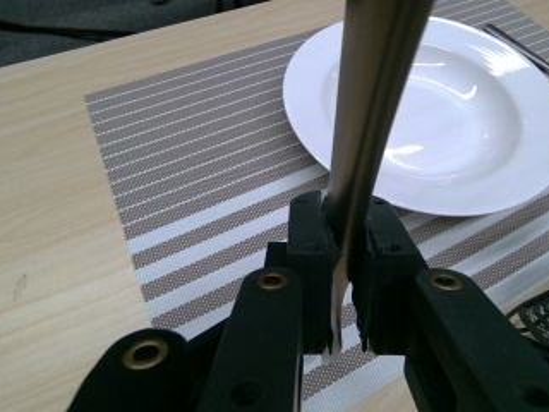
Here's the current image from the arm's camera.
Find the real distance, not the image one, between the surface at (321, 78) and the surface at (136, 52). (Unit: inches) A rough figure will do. 7 inches
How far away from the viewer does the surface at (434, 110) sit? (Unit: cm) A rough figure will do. 30 centimeters
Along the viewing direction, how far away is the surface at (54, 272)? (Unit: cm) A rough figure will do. 24 centimeters
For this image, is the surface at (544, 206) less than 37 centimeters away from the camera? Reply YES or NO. YES
